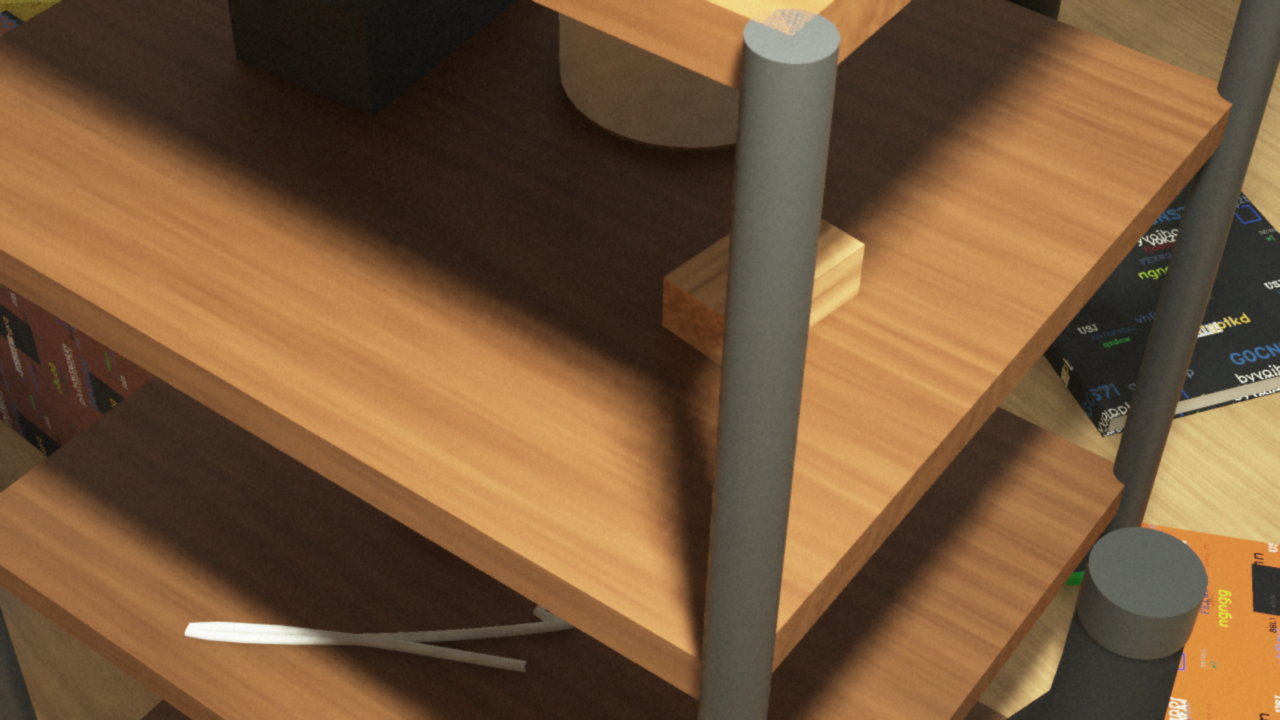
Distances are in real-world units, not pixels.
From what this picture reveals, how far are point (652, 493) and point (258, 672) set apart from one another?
0.22 meters

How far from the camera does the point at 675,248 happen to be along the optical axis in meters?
0.52

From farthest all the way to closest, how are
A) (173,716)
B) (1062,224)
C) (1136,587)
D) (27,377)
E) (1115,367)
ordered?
(1115,367), (27,377), (173,716), (1062,224), (1136,587)

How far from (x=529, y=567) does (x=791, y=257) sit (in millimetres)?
143

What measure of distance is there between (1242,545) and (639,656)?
20.43 inches

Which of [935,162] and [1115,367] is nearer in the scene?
[935,162]

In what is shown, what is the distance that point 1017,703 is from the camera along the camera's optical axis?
2.739 ft

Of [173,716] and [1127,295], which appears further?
[1127,295]

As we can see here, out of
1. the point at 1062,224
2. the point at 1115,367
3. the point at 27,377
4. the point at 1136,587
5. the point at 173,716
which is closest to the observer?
the point at 1136,587

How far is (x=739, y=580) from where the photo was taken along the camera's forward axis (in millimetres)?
382

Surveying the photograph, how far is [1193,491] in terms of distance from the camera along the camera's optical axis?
926mm

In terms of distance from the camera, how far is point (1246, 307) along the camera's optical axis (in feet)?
3.29

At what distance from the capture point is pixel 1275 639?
2.750 ft

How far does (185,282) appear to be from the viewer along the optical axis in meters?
0.51

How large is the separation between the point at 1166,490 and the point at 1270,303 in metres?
0.14

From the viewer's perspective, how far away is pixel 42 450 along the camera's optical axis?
0.93m

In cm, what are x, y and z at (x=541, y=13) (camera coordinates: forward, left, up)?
(59.7, 3.0, 10.6)

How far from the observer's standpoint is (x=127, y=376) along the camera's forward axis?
0.81 m

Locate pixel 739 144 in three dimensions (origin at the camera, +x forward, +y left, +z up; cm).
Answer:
(31.4, -1.6, 3.5)

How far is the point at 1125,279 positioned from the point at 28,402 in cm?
55.2

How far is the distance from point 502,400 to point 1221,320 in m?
0.61

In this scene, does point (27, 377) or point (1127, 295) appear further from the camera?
point (1127, 295)

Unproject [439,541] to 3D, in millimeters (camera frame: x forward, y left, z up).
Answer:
(460, 47, -43)
